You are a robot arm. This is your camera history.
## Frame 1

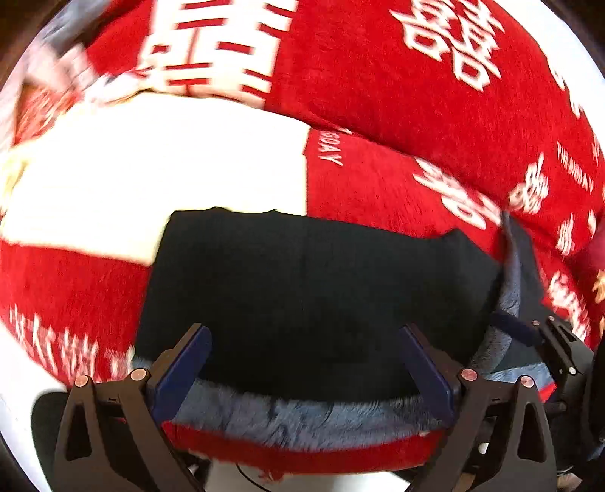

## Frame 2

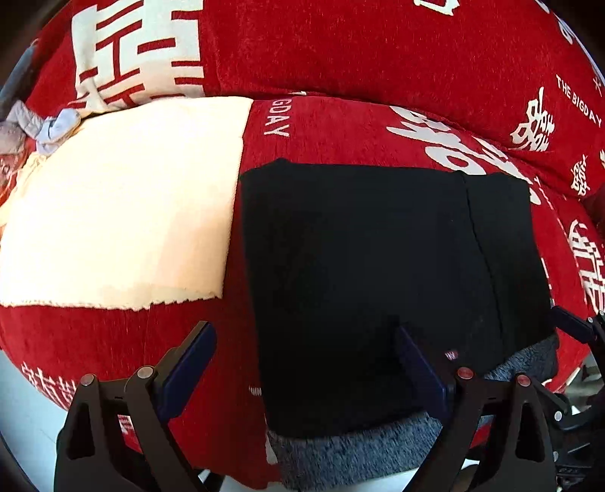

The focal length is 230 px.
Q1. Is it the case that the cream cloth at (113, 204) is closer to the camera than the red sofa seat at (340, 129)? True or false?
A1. True.

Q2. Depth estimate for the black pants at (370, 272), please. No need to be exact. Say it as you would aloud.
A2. Twelve centimetres.

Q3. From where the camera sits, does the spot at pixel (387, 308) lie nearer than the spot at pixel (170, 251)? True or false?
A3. True.

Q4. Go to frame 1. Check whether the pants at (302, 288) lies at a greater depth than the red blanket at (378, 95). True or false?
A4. False.

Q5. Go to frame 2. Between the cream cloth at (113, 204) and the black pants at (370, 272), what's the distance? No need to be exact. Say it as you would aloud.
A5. Twenty-seven centimetres.

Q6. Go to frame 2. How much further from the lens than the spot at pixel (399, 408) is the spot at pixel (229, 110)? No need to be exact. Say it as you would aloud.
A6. Twenty centimetres.

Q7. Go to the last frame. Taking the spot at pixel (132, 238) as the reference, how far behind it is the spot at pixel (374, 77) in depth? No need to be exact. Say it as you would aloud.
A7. Ten centimetres.

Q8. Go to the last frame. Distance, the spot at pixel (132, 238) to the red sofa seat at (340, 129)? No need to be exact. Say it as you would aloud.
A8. Twenty-eight centimetres.

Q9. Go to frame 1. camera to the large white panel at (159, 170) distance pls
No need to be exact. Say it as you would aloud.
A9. Twenty-two centimetres.

